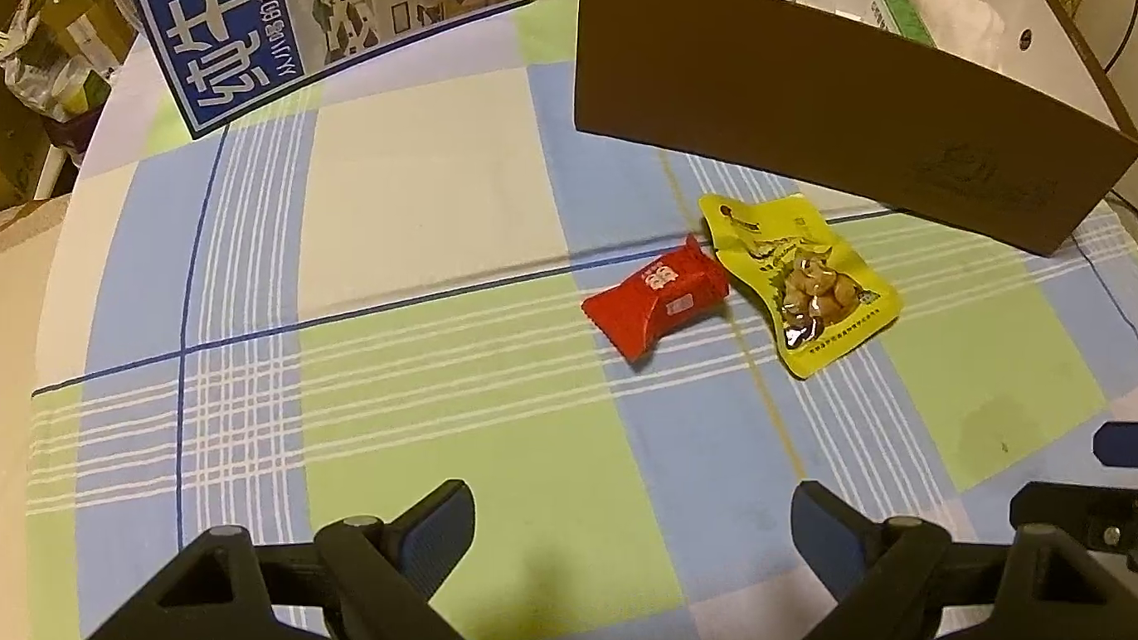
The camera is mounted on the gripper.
Question: If the fingers spread to 6.5 centimetres, is the red snack packet at [656, 305] too wide for them? Answer yes or no.
Answer: No.

Question: To bring the red snack packet at [656, 305] to the brown box at [848, 112], is the motion to the right or to the left in the image?
Answer: Right.

Question: relative to the red snack packet at [656, 305], is the brown box at [848, 112] down or up in the photo
Answer: Up.

